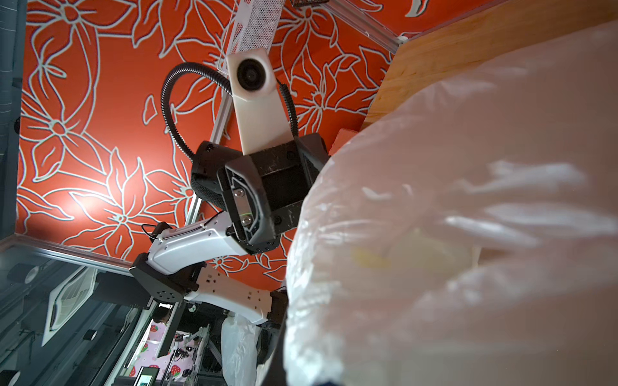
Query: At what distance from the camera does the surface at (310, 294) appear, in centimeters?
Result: 7.1 cm
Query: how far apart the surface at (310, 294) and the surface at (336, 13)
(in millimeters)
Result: 782 mm
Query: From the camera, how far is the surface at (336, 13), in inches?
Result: 25.5 in
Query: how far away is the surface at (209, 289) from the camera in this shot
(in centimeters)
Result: 44.9 cm
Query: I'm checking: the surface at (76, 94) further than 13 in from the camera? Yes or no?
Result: Yes
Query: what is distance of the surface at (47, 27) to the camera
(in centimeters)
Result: 55.0 cm
